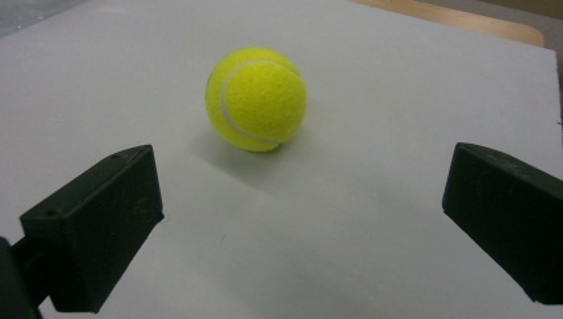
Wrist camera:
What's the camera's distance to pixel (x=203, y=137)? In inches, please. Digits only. 8.3
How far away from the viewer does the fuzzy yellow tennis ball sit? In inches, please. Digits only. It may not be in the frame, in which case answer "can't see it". 6.2
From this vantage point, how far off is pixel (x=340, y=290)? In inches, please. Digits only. 5.6
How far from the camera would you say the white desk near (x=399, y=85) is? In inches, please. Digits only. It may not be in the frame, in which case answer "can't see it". 9.8
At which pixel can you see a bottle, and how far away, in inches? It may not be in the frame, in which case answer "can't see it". can't see it
